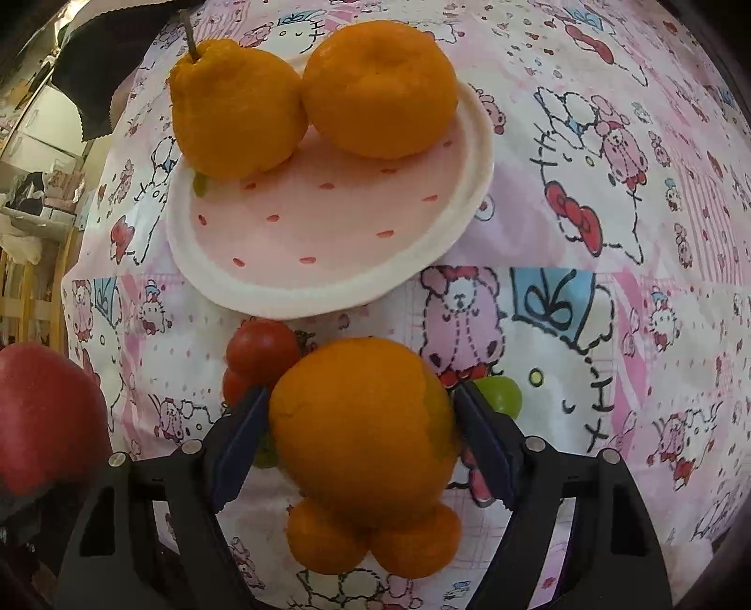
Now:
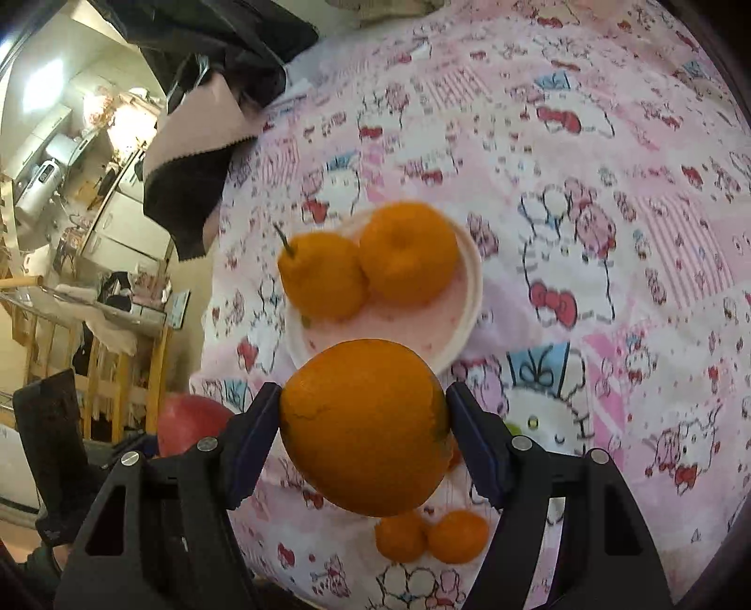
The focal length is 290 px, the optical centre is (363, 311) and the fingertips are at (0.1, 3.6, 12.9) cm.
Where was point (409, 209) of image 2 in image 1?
[393, 25]
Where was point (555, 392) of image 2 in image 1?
[572, 338]
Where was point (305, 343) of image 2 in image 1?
[192, 217]
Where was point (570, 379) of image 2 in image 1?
[594, 324]
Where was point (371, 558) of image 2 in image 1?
[287, 549]
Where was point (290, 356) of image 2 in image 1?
[167, 238]
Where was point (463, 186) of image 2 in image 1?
[462, 54]
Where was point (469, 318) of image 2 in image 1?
[465, 204]
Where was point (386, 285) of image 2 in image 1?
[344, 113]
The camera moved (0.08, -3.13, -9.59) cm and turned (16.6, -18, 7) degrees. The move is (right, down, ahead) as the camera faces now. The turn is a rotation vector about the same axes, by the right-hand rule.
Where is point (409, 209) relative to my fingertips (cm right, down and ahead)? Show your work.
Match in image 1: (393, 25)
Lens distortion: too large to triangulate
Estimated depth ≈ 21.2 cm
Right of the camera ≈ 3.5 cm
Down from the camera ≈ -7.9 cm
Offset = (right, down, depth) − fingertips = (3.5, -7.9, 21.2) − (0.1, 3.6, 12.9) = (3.4, -11.5, 8.3) cm
Between the fingers? no
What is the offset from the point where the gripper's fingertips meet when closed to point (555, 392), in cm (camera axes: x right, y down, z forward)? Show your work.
Match in image 1: (572, 338)
Lens distortion: significant, but it mostly cancels in the depth
Without the rotation = (572, 338) rotated by (-16.6, 18, -7) degrees = (796, 411)
Disparity in x = 796 − 555 = 241 px
Pixels from centre = 796 − 363 = 433 px
Depth = (focal length × move right − pixels from centre × move ahead) / disparity = (290 × 0.08 − 433 × (-9.59)) / 241 = (23.2 − (-4152.47)) / 241 = 4175.67 / 241 = 17.3 cm
Right of the camera ≈ 14.1 cm
Down from the camera ≈ 5.9 cm
Offset = (right, down, depth) − fingertips = (14.1, 5.9, 17.3) − (0.1, 3.6, 12.9) = (14.0, 2.3, 4.4) cm
Between the fingers? no
